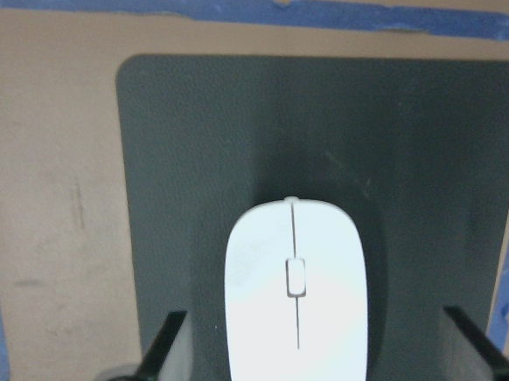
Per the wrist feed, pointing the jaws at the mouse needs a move up.
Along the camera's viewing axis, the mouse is 6 in out.
